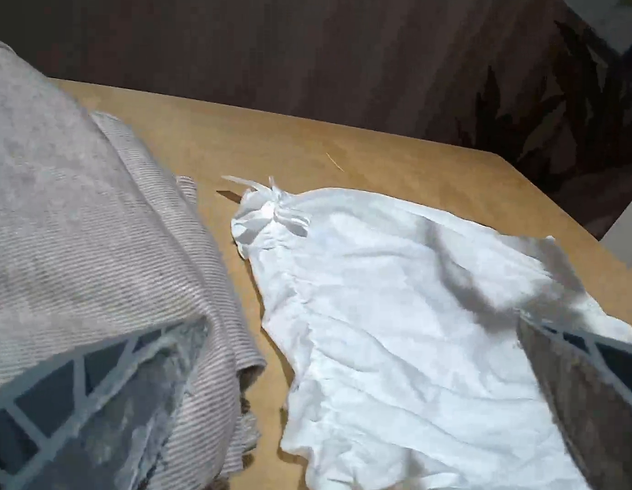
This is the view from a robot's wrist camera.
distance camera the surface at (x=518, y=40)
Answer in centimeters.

It's 114.9 cm away.

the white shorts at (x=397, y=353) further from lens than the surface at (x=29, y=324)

yes

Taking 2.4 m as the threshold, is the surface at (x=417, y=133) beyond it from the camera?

no

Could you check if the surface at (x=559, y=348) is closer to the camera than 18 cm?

yes

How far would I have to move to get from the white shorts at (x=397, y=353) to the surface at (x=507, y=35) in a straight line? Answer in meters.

roughly 1.196 m

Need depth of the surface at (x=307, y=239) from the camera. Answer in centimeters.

Approximately 29.1 cm.

